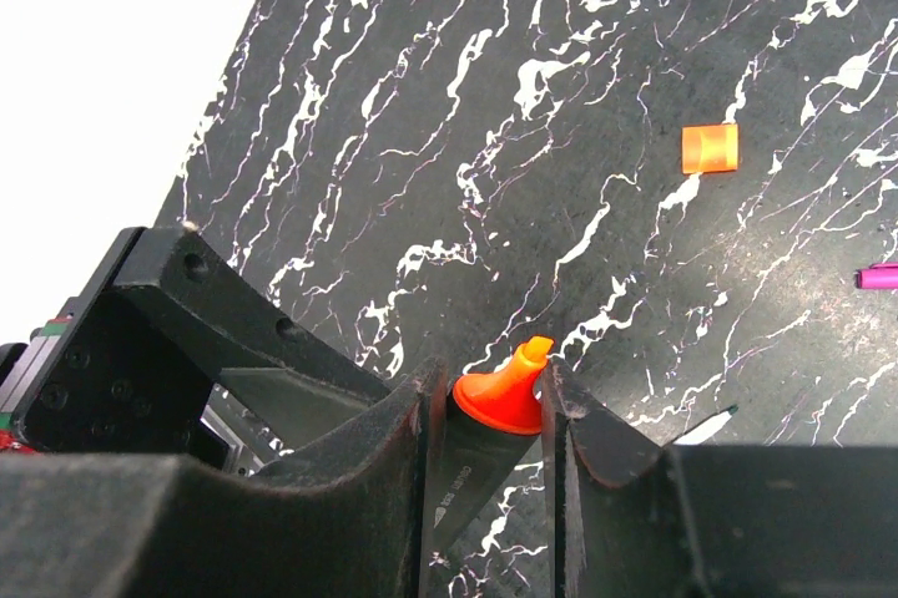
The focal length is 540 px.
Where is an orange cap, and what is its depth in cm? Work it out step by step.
Location: (710, 142)
Edges: (682, 150), (737, 146)
Apparent size = sqrt((737 - 682)^2 + (150 - 146)^2) = 55 px
True size: about 3.0 cm
Depth = focal length * true size / apparent size = 540 * 3.0 / 55 = 29.5 cm
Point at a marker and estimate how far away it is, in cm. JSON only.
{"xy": [710, 426], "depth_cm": 32.4}
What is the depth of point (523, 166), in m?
0.365
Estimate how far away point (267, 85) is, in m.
0.442
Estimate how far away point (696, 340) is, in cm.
32.9
